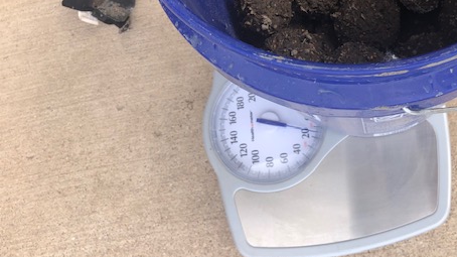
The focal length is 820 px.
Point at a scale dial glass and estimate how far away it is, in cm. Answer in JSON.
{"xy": [262, 136], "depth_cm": 88.6}
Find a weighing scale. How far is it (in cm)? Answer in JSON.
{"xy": [324, 175], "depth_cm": 88.4}
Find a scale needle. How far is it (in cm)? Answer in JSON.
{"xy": [280, 124], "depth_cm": 88.2}
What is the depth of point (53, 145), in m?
1.016
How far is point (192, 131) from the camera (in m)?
1.011
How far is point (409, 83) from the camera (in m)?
0.628
